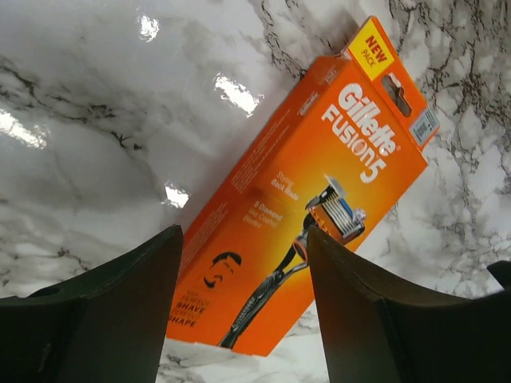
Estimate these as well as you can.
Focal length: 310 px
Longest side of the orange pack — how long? around 20.1 centimeters
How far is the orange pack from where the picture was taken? Approximately 17.1 centimeters.
